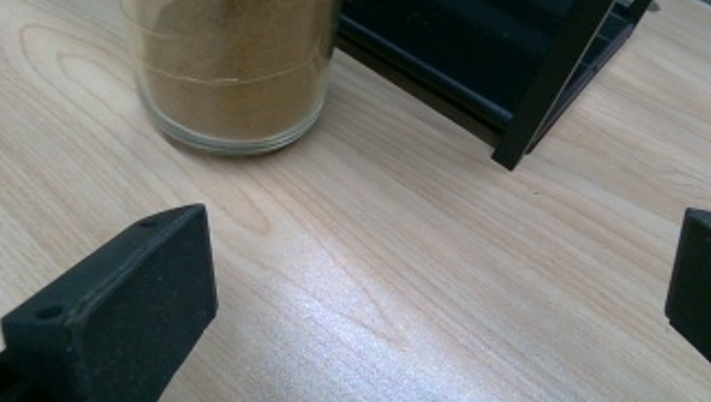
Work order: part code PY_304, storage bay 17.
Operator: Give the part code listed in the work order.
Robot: PY_304
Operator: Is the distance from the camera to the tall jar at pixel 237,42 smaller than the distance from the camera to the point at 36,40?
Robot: Yes.
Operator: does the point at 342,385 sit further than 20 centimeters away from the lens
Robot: No.
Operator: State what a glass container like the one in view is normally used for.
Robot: It is normally used for storing dry goods or other loose contents.
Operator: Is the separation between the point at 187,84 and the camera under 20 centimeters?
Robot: Yes.
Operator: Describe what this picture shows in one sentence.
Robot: A glass container of brown powder and a black open-framed object sit on a light wood-grain surface, with two dark gripper fingers at the edges.
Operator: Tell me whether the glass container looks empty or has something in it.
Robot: It has a brown, powdery substance in it.
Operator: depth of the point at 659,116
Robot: Roughly 16.2 centimeters.
